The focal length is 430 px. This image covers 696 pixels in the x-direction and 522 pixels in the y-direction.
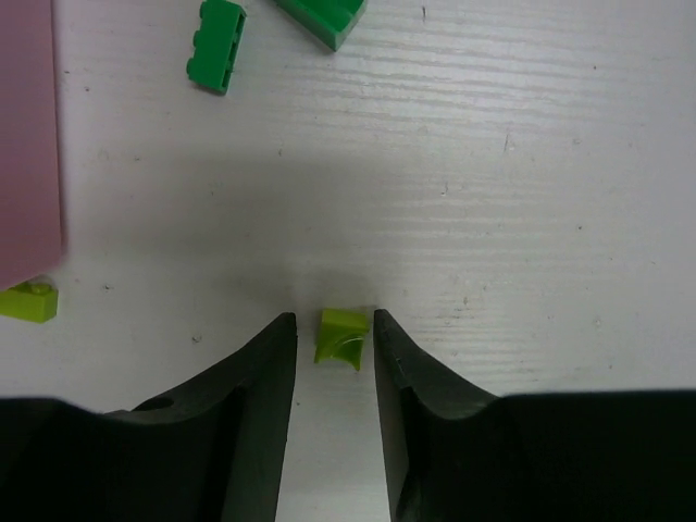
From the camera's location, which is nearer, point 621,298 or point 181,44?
point 181,44

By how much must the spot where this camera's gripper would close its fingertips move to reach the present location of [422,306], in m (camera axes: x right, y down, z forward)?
(0.031, -0.004, 0.003)

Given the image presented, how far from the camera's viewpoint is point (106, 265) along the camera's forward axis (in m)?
0.145

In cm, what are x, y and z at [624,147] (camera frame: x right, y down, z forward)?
(9.1, -3.8, 14.0)

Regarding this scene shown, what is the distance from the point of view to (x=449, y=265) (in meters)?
0.149

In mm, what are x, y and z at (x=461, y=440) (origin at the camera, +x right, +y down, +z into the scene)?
(11, 18, 43)

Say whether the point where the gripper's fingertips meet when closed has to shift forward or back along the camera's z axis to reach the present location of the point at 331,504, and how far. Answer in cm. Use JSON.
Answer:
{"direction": "forward", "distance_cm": 2.5}

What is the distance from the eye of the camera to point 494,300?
0.501ft

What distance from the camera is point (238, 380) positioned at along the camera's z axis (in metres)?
0.087

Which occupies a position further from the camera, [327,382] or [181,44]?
[327,382]

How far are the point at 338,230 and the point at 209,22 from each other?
7.2cm

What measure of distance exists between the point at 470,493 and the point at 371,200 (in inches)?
4.30

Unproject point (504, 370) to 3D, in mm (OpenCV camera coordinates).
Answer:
(58, 40, 160)

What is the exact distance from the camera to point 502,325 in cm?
15.5

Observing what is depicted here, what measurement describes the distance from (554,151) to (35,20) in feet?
0.514

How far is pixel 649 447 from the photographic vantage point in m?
0.031

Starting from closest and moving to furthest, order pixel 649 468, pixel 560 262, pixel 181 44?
pixel 649 468, pixel 181 44, pixel 560 262

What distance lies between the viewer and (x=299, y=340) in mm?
154

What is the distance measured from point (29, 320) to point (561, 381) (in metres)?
0.191

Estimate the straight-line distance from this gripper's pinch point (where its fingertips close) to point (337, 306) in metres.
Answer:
0.005

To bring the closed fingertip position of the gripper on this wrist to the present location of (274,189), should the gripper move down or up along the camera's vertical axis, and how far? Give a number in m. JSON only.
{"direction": "up", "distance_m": 0.043}

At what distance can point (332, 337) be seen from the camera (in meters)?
0.145

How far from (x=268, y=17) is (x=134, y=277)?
9.4 centimetres

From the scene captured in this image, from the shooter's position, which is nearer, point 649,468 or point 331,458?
point 649,468

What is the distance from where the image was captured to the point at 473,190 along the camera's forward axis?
142mm

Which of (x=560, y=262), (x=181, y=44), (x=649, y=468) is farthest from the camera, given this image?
(x=560, y=262)
